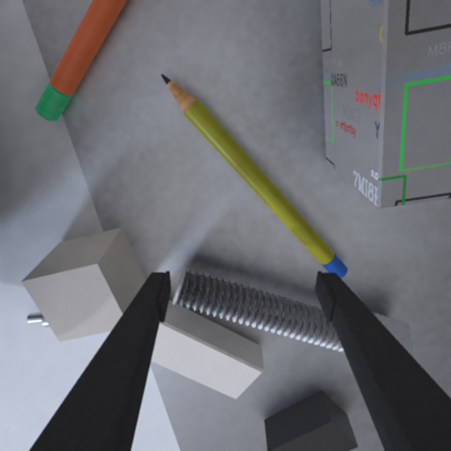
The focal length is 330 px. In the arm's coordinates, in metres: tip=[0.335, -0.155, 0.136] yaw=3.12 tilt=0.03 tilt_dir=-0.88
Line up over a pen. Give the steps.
Pen: at (255, 178)
Where the gripper would land: (240, 239)
Error right in the image ≈ 0.005 m
Error up in the image ≈ 0.036 m
Image right, in the arm's axes = (cos(yaw), sin(yaw)) = (cos(3.12), sin(3.12)) = (-1.000, 0.022)
Image up, in the arm's axes = (-sin(yaw), cos(yaw)) = (-0.022, -1.000)
Move = error right × image right + error up × image up = 0.005 × (-1.000, 0.022) + 0.036 × (-0.022, -1.000) = (-0.006, -0.036) m
Target = tip + move = (0.335, -0.155) + (-0.006, -0.036) = (0.329, -0.191) m
Length of the move = √((-0.006)² + (-0.036)²) = 0.036 m
Already lined up (within 0.02 m)? 0.036 ≥ 0.02, so no
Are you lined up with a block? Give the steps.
Block: at (206, 352)
Where the gripper would land: (240, 239)
Error right in the image ≈ -0.018 m
Error up in the image ≈ -0.058 m
Image right, in the arm's axes = (cos(yaw), sin(yaw)) = (cos(3.12), sin(3.12)) = (-1.000, 0.022)
Image up, in the arm's axes = (-sin(yaw), cos(yaw)) = (-0.022, -1.000)
Move = error right × image right + error up × image up = -0.018 × (-1.000, 0.022) + (-0.058) × (-0.022, -1.000) = (0.019, 0.058) m
Target = tip + move = (0.335, -0.155) + (0.019, 0.058) = (0.354, -0.097) m
Length of the move = √(0.019² + 0.058²) = 0.061 m
Lined up (within 0.02 m)? 0.061 ≥ 0.02, so no
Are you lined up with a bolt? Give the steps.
Bolt: at (270, 311)
Where the gripper would land: (240, 239)
Error right in the image ≈ 0.015 m
Error up in the image ≈ -0.029 m
Image right, in the arm's axes = (cos(yaw), sin(yaw)) = (cos(3.12), sin(3.12)) = (-1.000, 0.022)
Image up, in the arm's axes = (-sin(yaw), cos(yaw)) = (-0.022, -1.000)
Move = error right × image right + error up × image up = 0.015 × (-1.000, 0.022) + (-0.029) × (-0.022, -1.000) = (-0.014, 0.029) m
Target = tip + move = (0.335, -0.155) + (-0.014, 0.029) = (0.321, -0.126) m
Length of the move = √((-0.014)² + 0.029²) = 0.032 m
Lined up (within 0.02 m)? 0.032 ≥ 0.02, so no
